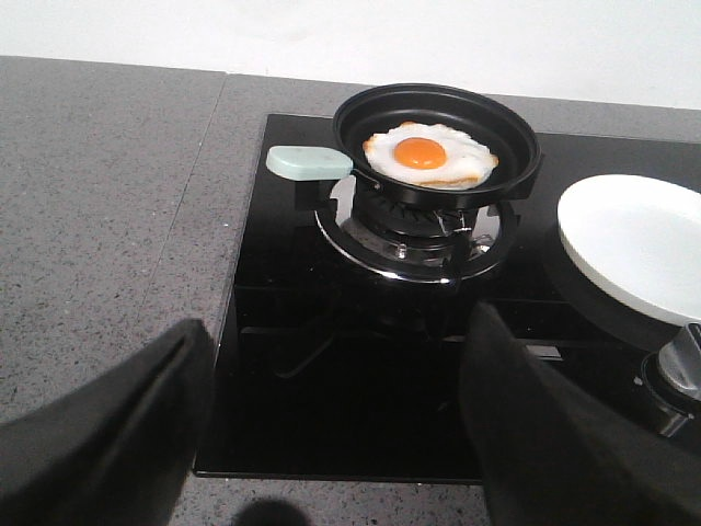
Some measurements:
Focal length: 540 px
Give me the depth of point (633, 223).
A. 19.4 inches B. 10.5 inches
A
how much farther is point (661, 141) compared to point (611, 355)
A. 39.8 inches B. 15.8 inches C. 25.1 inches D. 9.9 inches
D
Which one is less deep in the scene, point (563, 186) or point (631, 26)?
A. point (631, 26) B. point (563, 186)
B
